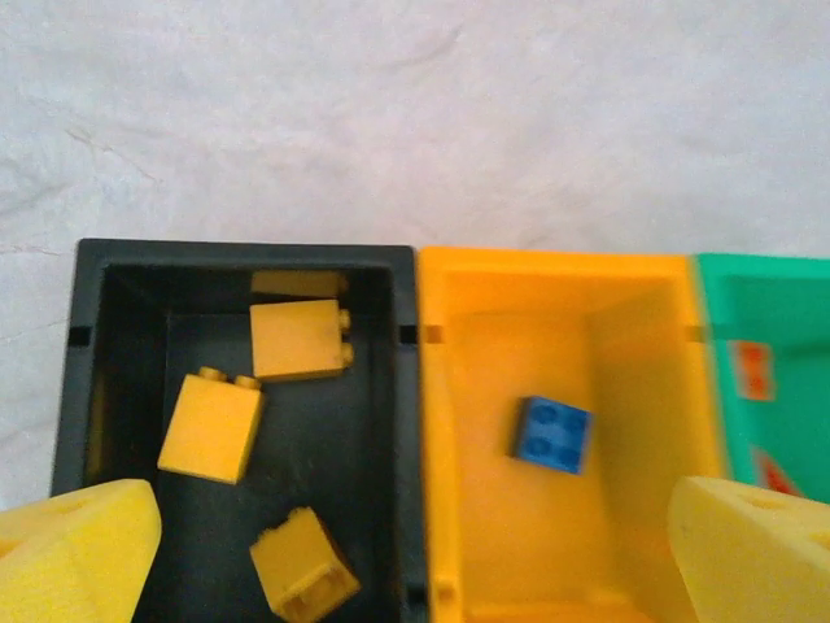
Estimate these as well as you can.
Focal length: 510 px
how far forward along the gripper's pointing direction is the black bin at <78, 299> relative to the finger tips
8.8 centimeters.
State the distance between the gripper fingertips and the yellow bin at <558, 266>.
13.8 centimeters.
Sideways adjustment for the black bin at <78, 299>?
11.2 centimeters left.
